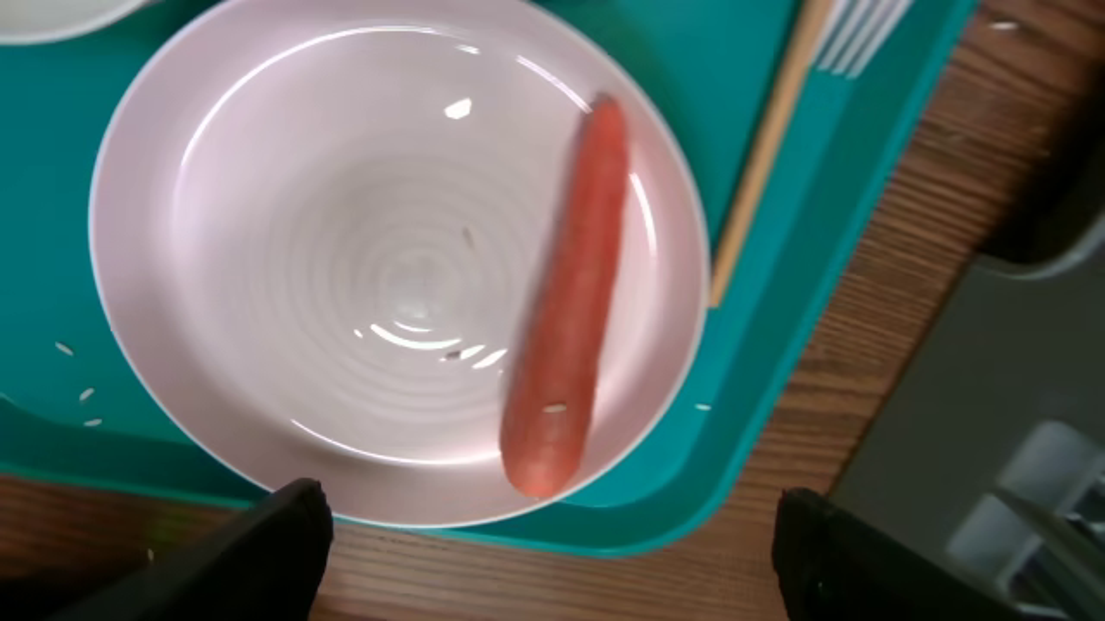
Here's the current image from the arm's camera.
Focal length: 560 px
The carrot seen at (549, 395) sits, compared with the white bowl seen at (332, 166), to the right in the photo.
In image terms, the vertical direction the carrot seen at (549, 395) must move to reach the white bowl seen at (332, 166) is up.
